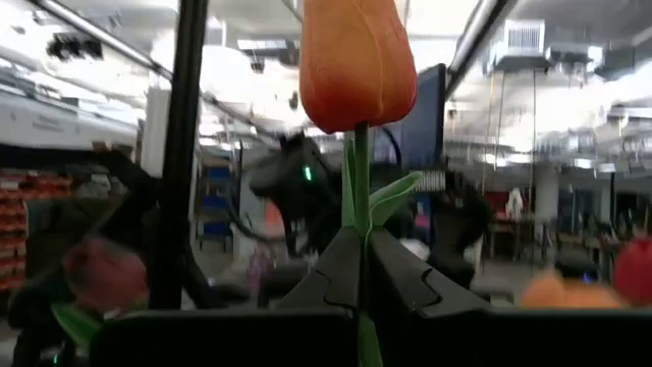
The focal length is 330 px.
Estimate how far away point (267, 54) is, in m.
4.061
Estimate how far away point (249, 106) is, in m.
4.889
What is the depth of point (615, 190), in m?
4.339
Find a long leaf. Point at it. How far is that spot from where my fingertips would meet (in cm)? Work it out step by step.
Where the fingertips would meet: at (363, 241), depth ≈ 10.9 cm
Long leaf: at (79, 325), depth ≈ 20.8 cm
Ahead = object depth − fingertip depth = 20.8 − 10.9 = 9.9 cm
Right of the fingertips ≈ -17.1 cm
Down from the fingertips ≈ 7.1 cm
Total distance = √(ahead² + right² + down²) = √(9.9² + (-17.1)² + 7.1²) = 21.0 cm
